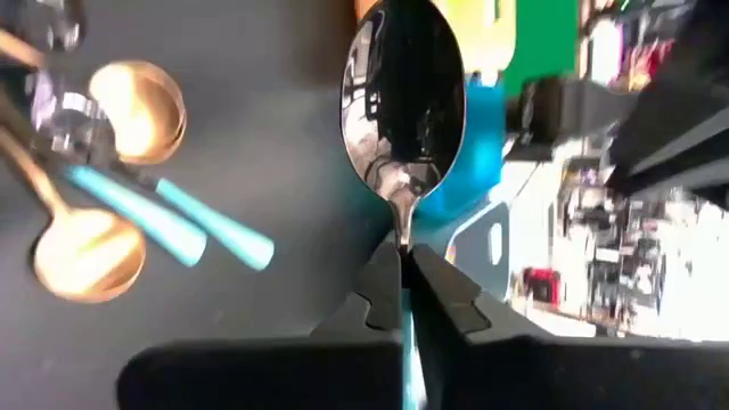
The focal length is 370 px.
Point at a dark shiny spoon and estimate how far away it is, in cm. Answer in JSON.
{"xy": [403, 83], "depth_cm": 11.0}
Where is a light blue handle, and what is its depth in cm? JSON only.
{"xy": [171, 229], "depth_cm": 20.0}
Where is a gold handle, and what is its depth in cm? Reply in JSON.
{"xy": [37, 175], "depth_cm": 15.2}
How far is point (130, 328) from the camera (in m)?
0.190
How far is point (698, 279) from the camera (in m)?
2.947
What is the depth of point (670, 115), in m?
0.134
